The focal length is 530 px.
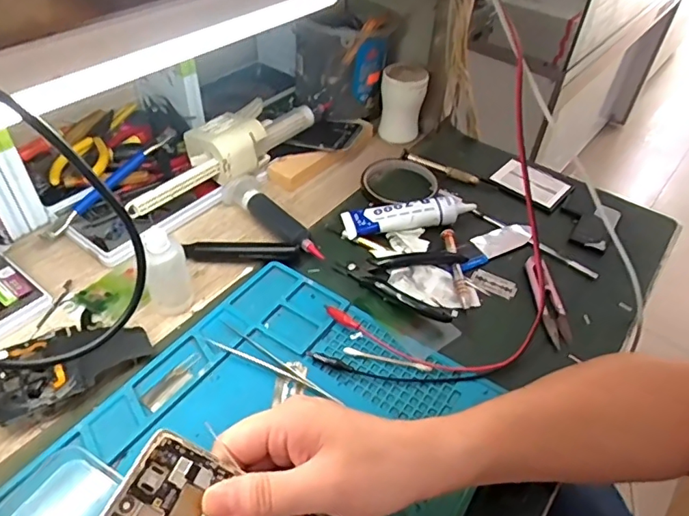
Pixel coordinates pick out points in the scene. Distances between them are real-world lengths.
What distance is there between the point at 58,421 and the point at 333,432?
0.743 feet

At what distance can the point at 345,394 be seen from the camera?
1.315 feet

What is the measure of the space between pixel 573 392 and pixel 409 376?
0.125m

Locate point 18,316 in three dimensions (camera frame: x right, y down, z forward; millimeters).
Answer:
(-266, 48, 442)

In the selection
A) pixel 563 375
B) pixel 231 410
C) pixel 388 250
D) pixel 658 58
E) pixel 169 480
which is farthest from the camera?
pixel 658 58

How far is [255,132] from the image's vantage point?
54.7 cm

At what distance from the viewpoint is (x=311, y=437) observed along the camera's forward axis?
27.2 centimetres

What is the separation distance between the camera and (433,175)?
0.606 metres

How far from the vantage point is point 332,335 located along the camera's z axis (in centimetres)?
44.4

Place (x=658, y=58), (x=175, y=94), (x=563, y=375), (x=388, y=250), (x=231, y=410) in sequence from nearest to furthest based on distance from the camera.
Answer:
(x=563, y=375)
(x=231, y=410)
(x=388, y=250)
(x=175, y=94)
(x=658, y=58)

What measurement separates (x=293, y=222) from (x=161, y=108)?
0.771 feet

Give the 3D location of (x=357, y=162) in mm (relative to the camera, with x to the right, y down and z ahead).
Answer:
(15, -112, 622)

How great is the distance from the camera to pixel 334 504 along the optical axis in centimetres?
26.2

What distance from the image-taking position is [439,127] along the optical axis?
67.6 cm

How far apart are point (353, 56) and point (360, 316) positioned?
319 millimetres

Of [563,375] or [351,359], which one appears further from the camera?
[351,359]

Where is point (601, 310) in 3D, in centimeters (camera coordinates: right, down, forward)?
(24.0, 4.9, 48.7)

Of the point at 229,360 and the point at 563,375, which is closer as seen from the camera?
the point at 563,375

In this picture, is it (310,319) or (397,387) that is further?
(310,319)

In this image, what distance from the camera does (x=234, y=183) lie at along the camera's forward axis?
0.554m

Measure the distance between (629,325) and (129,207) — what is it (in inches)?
18.33

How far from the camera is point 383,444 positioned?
0.904ft

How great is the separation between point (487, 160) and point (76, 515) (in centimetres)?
53.4
